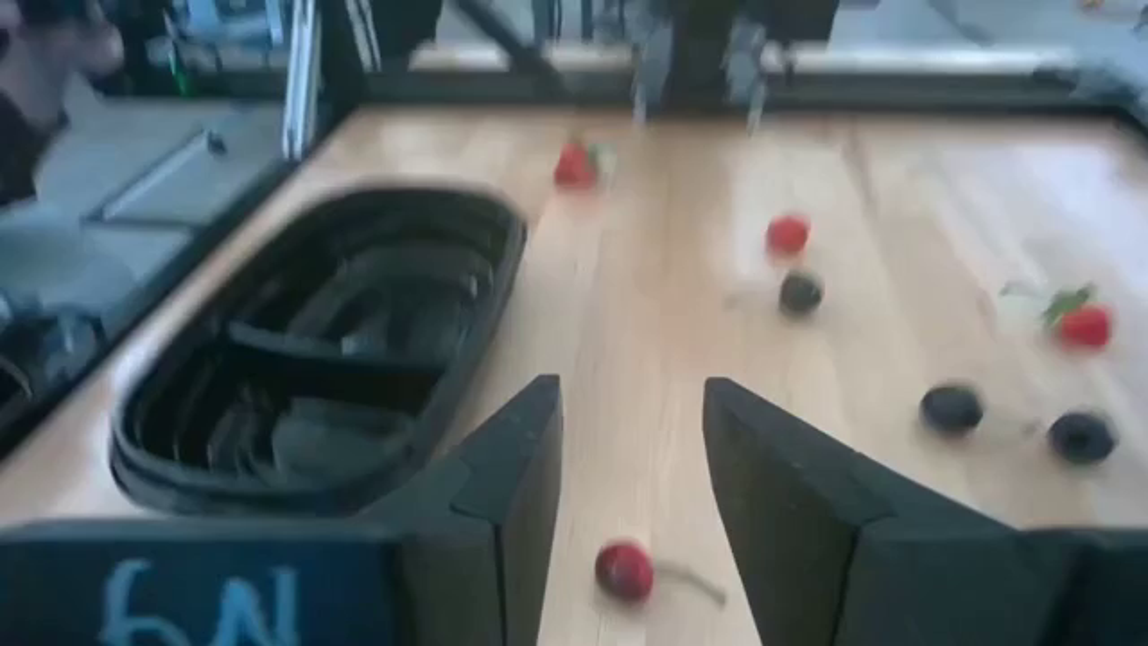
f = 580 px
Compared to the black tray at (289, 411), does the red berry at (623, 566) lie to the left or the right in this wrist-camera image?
right
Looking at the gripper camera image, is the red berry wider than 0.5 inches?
yes
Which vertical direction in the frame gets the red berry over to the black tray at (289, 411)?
up
